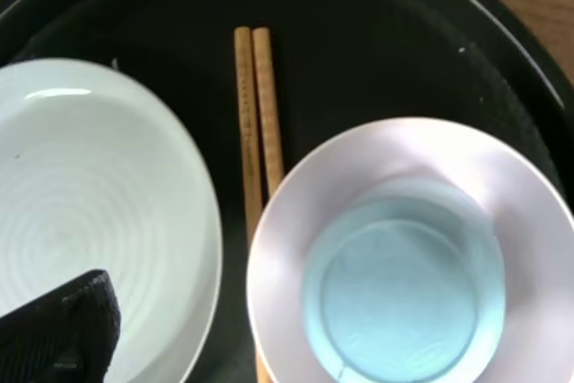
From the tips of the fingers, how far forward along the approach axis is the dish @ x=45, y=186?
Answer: 14.3 cm
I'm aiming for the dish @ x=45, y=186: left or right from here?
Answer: left
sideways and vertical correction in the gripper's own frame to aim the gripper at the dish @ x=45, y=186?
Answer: 15.7 cm to the left and 6.6 cm down
